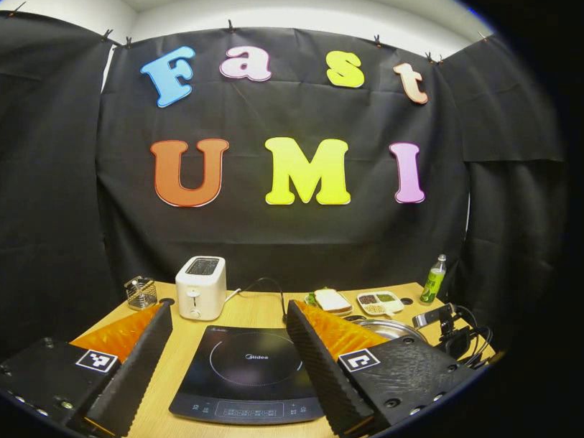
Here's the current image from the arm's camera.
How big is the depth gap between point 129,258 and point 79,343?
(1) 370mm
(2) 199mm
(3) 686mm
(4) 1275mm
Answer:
3
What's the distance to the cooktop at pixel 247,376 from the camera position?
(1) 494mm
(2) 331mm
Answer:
2
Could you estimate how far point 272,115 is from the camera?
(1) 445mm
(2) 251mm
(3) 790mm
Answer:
3
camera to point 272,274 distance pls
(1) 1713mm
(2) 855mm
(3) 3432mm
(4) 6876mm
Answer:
2
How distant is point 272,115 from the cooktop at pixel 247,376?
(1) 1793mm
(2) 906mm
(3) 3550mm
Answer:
2
